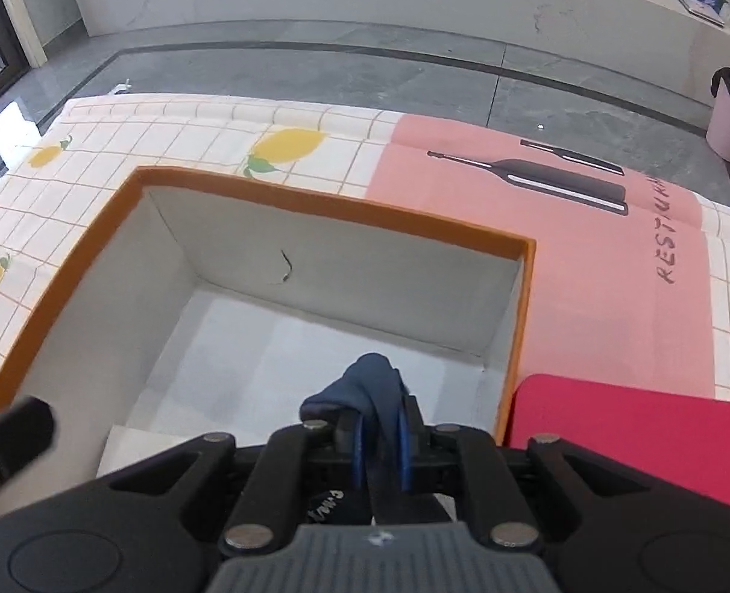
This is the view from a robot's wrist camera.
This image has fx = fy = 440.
### Need to know the nearer one: point <261, 49> or point <320, 203>. Answer in JSON.
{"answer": "point <320, 203>"}

### Compare point <723, 65> with the open orange-rimmed box at pixel <329, 212>: which one is closer to the camera? Answer in JSON.
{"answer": "open orange-rimmed box at pixel <329, 212>"}

### Find which of point <718, 426> and point <680, 241> lies farther from the camera. Answer in JSON.
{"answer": "point <680, 241>"}

### So how far away from us is point <660, 445> in this picture, in centimetres? Round it. Answer in JSON.
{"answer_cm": 13}

### Distance of point <430, 111> from the lens, in centimetres? Round it. Answer in JSON.
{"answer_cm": 109}

### What's the 3D distance point <718, 426> to the open orange-rimmed box at pixel <329, 212>, in centimetres? Round it. Answer in JSON.
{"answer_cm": 19}

